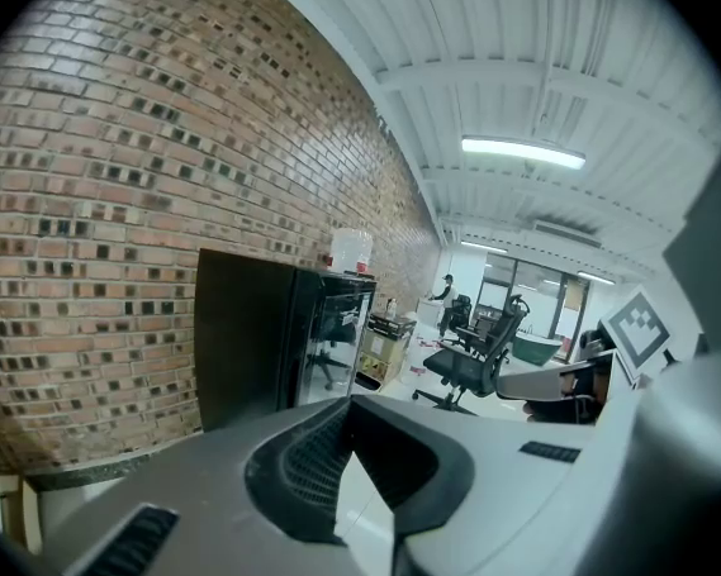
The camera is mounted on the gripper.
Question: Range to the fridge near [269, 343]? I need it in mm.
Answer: 338 mm

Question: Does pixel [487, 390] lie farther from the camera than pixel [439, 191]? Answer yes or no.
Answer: no

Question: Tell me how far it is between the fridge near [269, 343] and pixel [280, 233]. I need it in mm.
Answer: 713 mm

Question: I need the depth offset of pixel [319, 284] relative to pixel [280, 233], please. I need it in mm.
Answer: -581 mm

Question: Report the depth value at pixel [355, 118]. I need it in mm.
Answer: 1119 mm

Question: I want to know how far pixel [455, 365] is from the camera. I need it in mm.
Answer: 1246 mm

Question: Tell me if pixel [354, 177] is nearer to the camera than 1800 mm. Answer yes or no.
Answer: yes

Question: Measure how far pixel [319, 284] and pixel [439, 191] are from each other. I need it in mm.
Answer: 3917 mm

